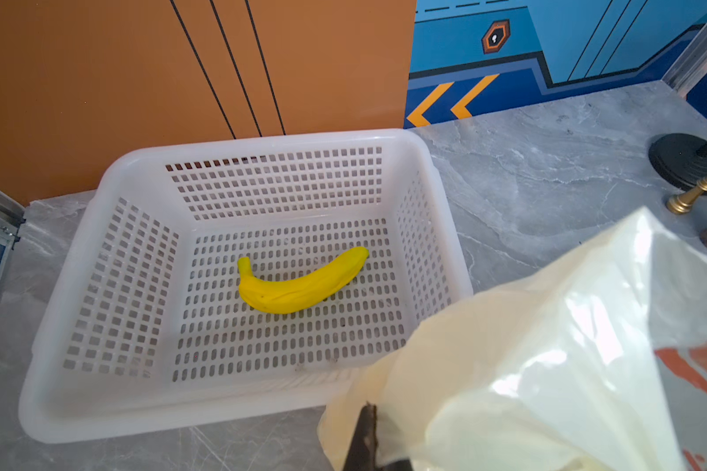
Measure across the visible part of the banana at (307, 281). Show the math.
Actual size ≈ 13.0 cm
Edge pixels: (239, 288), (354, 277)
Size in pixels = √((354 - 239)² + (288 - 277)²) = 116 px
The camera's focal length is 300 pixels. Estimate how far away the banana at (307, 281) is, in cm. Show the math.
Distance from the camera = focal length × actual size / size in pixels = 300 × 13.0 / 116 = 33.6 cm
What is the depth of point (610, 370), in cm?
6.5
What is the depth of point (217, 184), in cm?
36.2
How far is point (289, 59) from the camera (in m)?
0.388
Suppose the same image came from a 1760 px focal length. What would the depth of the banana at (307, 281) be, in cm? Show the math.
Distance from the camera = focal length × actual size / size in pixels = 1760 × 13.0 / 116 = 197.2 cm
